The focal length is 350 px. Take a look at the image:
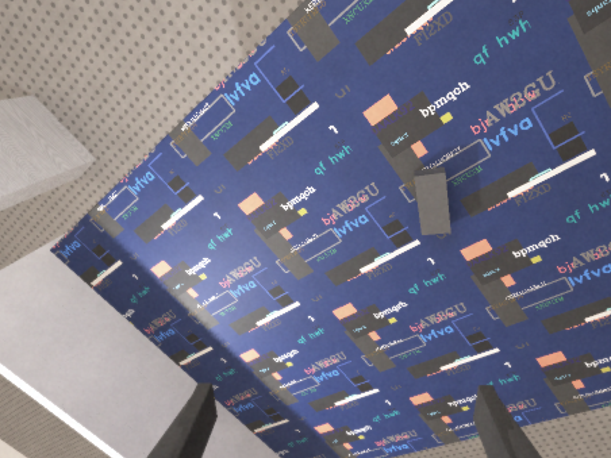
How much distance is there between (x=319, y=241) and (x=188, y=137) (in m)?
0.21

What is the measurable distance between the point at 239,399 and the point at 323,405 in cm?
16.1

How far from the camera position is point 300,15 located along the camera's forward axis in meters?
0.34

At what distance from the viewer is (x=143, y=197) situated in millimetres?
506

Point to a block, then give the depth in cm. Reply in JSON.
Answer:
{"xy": [433, 200], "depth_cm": 37.1}

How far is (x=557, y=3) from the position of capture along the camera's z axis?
0.27m

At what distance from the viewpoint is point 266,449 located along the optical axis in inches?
28.76

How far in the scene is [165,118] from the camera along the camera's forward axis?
1474mm

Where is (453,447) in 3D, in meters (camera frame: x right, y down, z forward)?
(0.863, 1.257, 2.005)

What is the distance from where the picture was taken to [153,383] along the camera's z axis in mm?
634

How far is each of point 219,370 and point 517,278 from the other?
20.13 inches

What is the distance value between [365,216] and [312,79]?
17.0 cm

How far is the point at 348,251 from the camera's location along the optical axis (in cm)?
45.7

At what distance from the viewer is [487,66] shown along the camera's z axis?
311mm

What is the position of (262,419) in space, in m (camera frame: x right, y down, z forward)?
(-0.075, 0.357, 0.694)
